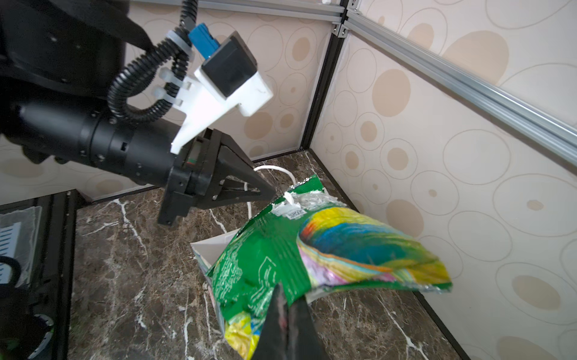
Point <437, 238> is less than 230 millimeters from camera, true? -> No
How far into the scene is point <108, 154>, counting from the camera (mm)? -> It's roughly 154 millimeters from the lens.
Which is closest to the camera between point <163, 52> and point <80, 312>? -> Point <163, 52>, by the look of it.
